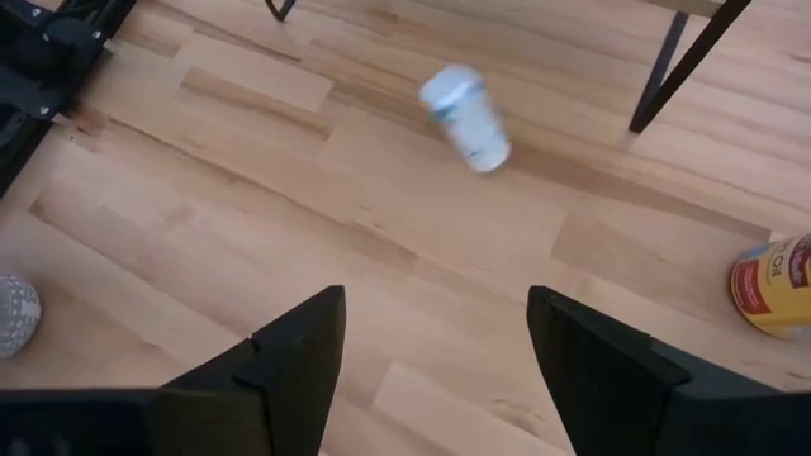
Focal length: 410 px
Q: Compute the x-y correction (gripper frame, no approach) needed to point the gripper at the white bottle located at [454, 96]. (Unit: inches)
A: 1.1 in right, 1.6 in up
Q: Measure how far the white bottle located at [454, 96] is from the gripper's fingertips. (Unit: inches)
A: 9.3 in
